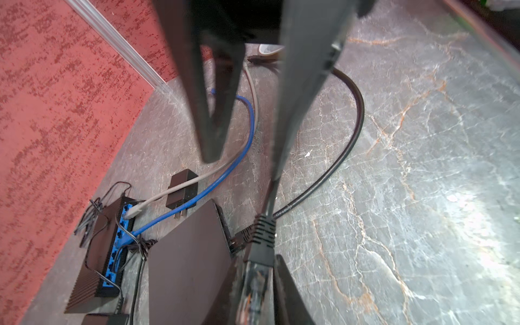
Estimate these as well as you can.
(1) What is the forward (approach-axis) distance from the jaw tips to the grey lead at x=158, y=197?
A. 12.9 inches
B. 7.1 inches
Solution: B. 7.1 inches
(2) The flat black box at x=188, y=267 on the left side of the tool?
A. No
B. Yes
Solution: B. Yes
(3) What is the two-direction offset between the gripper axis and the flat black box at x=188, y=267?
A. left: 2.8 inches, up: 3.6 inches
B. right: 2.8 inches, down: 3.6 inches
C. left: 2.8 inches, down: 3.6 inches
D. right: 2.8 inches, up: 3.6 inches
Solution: C. left: 2.8 inches, down: 3.6 inches
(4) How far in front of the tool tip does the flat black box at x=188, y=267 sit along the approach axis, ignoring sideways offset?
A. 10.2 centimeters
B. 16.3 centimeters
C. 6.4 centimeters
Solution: C. 6.4 centimeters
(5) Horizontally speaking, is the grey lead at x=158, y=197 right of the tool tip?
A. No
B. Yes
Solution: A. No
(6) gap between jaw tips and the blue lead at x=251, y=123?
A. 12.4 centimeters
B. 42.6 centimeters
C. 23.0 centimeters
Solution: C. 23.0 centimeters
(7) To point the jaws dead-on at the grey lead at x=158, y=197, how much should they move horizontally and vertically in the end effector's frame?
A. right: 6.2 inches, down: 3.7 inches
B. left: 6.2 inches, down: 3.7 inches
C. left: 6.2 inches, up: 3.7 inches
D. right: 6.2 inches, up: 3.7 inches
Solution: B. left: 6.2 inches, down: 3.7 inches
